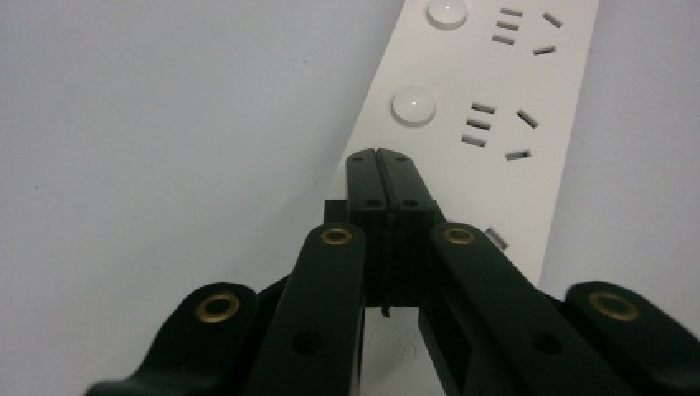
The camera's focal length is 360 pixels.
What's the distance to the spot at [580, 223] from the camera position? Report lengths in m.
0.137m
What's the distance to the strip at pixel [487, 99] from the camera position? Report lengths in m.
0.125m
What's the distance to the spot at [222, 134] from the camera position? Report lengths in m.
0.166m
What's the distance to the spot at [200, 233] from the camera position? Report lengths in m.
0.151m
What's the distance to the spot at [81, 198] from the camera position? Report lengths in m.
0.162m
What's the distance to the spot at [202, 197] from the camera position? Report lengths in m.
0.156m
